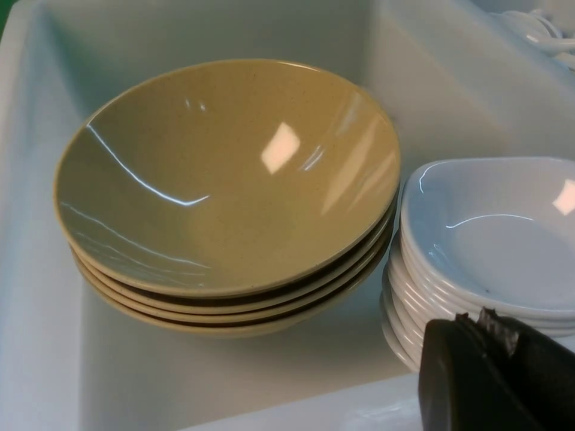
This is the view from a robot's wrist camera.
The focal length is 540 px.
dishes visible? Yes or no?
Yes
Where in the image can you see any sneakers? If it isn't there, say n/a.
n/a
